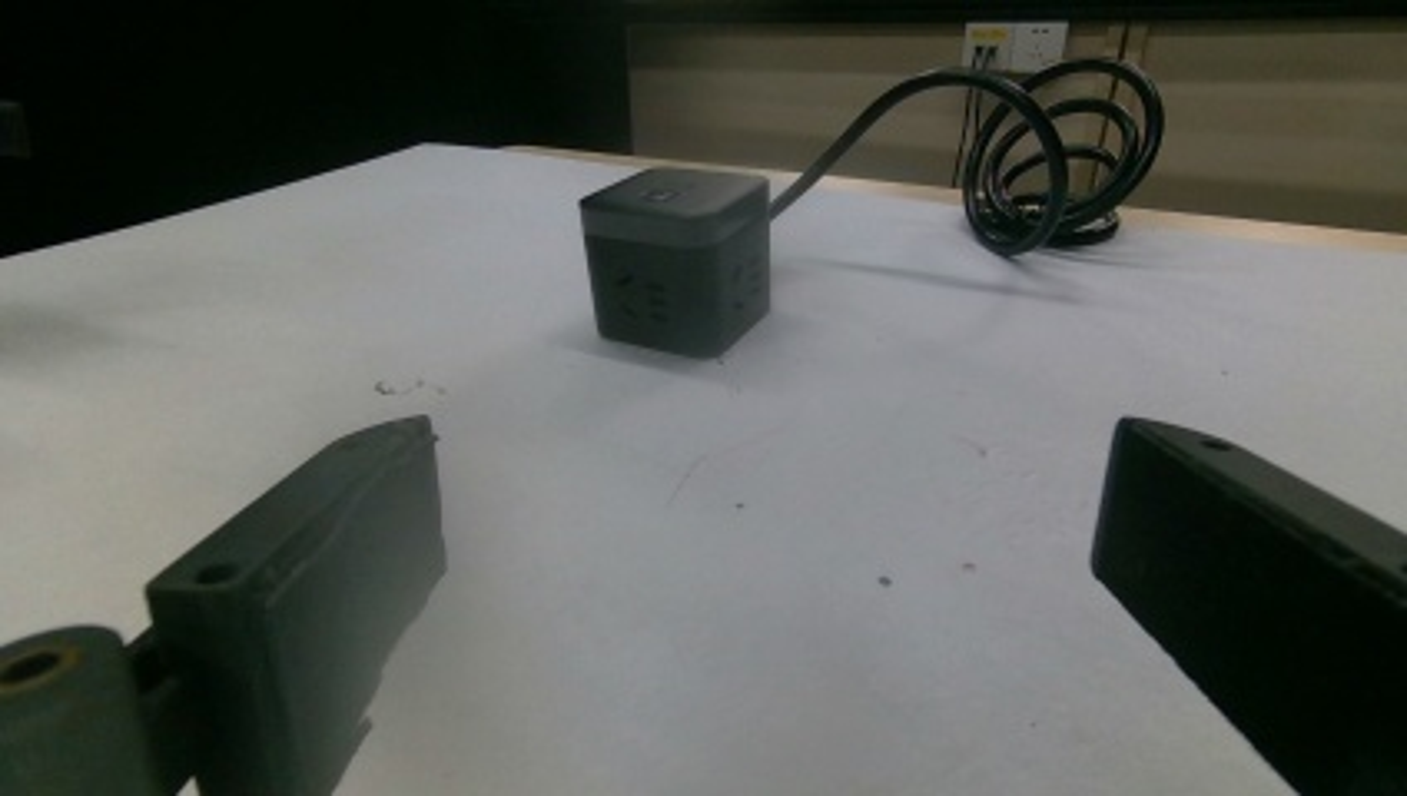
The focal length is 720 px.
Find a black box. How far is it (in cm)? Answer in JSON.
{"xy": [675, 227], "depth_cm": 25.4}
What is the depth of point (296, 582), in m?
0.063
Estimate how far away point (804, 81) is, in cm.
147.7
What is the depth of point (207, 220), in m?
0.493
